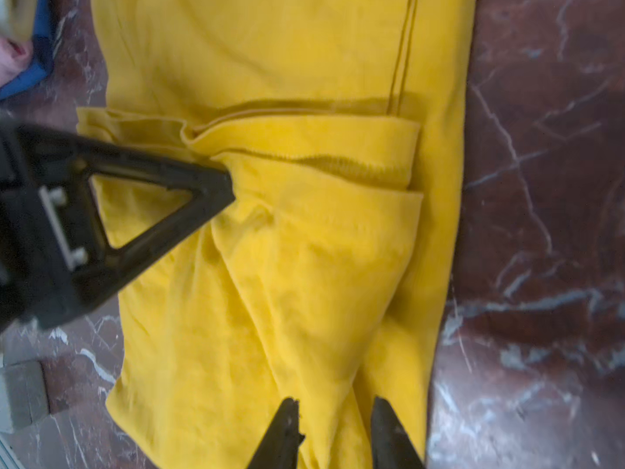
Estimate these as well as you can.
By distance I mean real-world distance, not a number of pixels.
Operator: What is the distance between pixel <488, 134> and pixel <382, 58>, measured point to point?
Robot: Approximately 50 mm.
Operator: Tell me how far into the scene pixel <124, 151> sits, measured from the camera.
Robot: Roughly 125 mm.
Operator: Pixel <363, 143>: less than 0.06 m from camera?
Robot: Nope.
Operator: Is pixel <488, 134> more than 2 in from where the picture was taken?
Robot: Yep.
